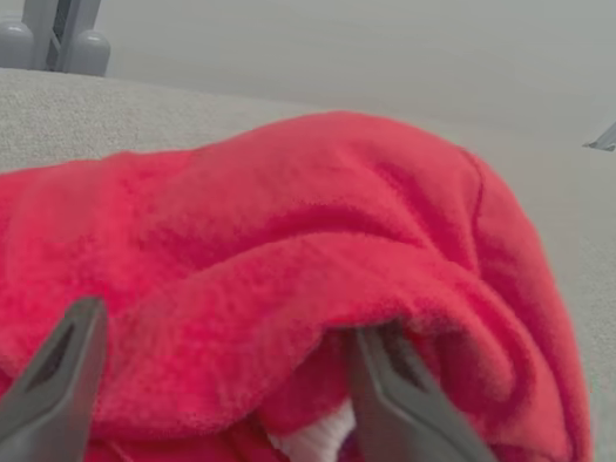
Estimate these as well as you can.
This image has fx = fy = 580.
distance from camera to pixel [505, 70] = 89.9 cm
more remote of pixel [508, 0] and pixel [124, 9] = Pixel [508, 0]
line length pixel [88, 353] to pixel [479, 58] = 84.6 cm
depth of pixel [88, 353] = 8.6 cm
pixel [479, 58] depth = 84.5 cm
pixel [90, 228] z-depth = 11.5 cm
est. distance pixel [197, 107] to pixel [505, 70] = 72.4 cm
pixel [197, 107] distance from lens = 28.3 cm
